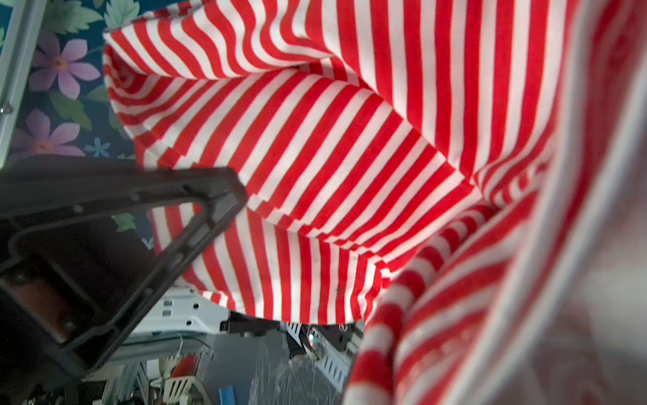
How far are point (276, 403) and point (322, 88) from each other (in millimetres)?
610

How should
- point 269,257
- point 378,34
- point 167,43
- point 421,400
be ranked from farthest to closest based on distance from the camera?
point 269,257 → point 167,43 → point 378,34 → point 421,400

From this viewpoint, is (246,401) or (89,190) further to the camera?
(246,401)

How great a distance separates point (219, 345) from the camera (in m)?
0.801

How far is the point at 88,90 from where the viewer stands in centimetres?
63.2

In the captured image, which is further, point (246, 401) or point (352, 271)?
point (246, 401)

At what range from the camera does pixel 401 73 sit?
107 millimetres

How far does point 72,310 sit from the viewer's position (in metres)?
0.138

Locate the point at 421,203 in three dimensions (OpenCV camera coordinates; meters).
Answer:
(0.040, 0.000, 0.134)

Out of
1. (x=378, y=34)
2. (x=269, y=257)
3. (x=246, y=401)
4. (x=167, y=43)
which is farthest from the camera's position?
(x=246, y=401)

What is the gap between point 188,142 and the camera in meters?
0.139

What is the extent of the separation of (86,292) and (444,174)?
132mm

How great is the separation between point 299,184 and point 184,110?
0.050m

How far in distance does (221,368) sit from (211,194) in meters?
0.734

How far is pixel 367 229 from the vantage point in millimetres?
145

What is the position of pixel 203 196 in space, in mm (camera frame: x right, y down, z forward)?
(-42, -3, 136)

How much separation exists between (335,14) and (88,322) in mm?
130

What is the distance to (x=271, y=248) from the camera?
0.153 meters

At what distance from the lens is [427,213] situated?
13.4cm

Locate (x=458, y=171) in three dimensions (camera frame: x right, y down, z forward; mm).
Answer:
(49, -10, 119)

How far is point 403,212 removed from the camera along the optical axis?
139mm

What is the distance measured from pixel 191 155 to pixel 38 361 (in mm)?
80

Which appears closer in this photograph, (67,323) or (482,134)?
(482,134)
